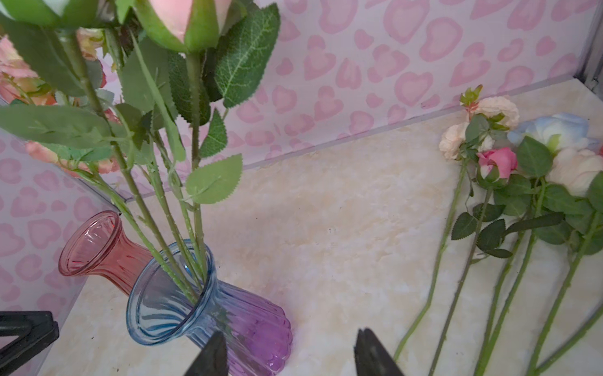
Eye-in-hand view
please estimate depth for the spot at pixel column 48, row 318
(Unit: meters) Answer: ~0.205 m
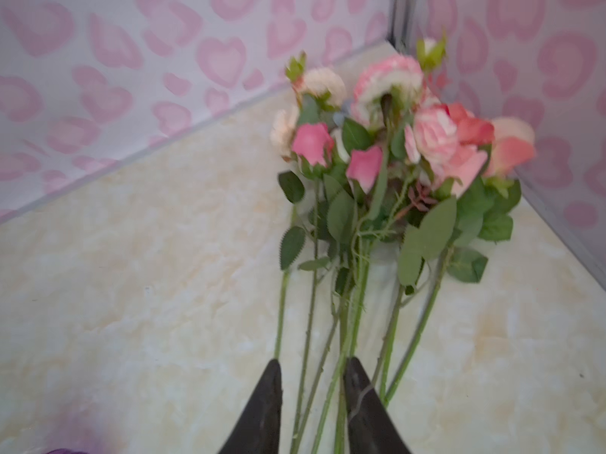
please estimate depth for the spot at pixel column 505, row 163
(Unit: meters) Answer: ~0.265 m
